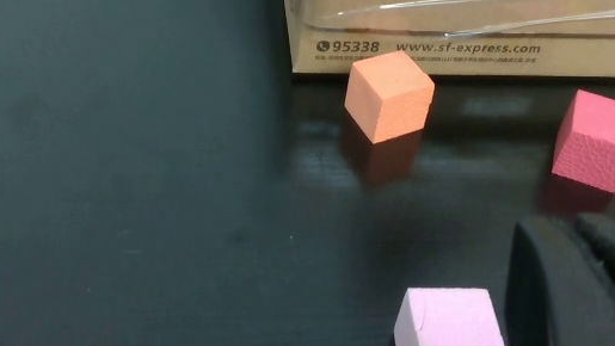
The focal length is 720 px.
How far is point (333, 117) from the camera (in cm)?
44.4
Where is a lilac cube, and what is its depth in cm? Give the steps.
Pixel: (451, 328)
Edges: (394, 325), (498, 325)
Span in the image = 498 - 394 = 104 px
Physical span ≈ 4.5 cm
Depth = focal length * physical span / span in the image = 720 * 4.5 / 104 = 31.2 cm
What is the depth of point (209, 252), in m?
0.360
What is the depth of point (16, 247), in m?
0.353
